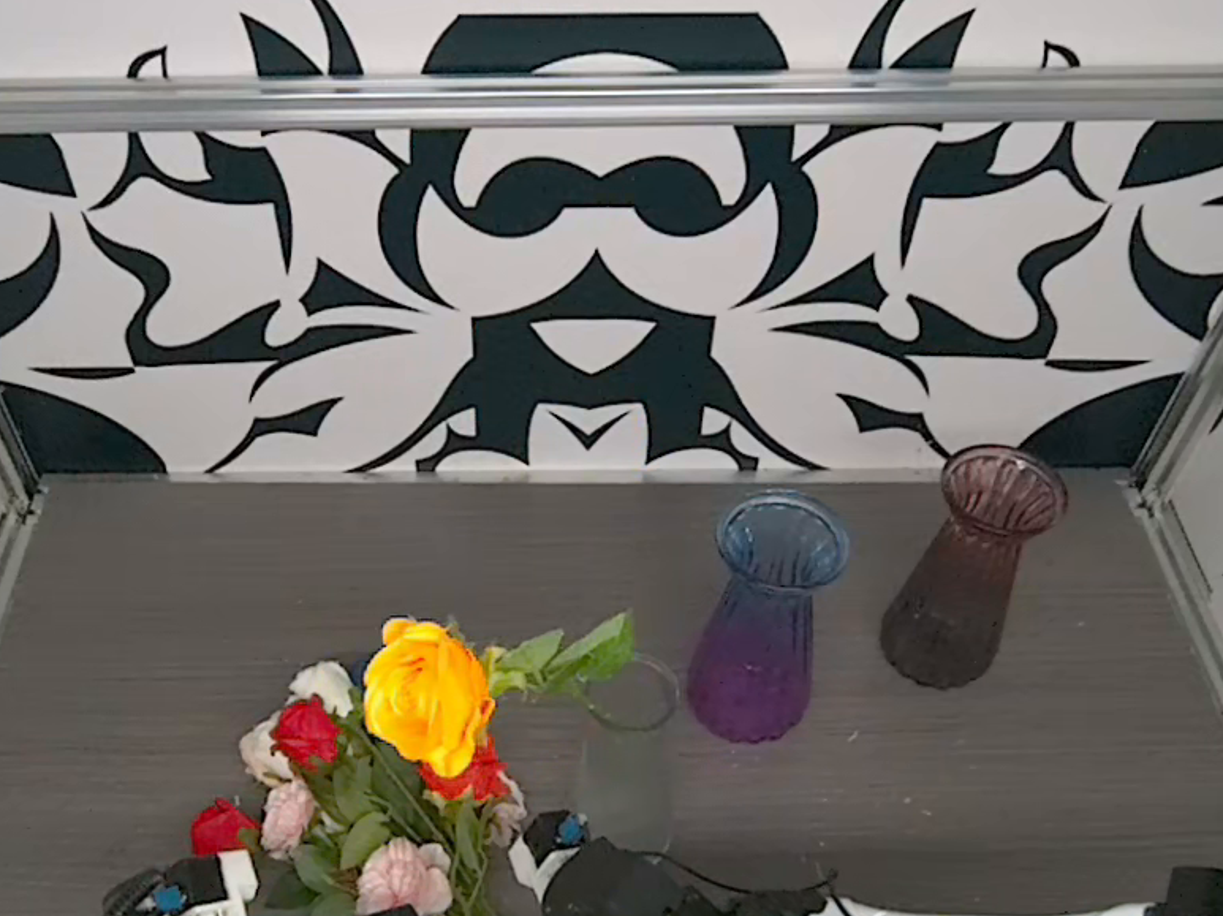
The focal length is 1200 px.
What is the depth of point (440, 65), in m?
0.96
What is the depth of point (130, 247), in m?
1.08
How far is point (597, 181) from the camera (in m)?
1.04
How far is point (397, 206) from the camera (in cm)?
104.4
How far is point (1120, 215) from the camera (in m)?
1.07
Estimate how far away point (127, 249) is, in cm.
108.1
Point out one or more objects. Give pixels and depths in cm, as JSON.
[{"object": "dark maroon glass vase", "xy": [943, 619], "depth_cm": 102.2}, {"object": "clear glass vase", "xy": [627, 761], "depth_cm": 88.5}, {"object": "purple blue glass vase", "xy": [779, 549], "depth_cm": 93.8}]
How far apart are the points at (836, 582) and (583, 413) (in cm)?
43.1
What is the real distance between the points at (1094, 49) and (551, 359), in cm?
52.5
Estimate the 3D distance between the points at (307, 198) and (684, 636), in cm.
50.2
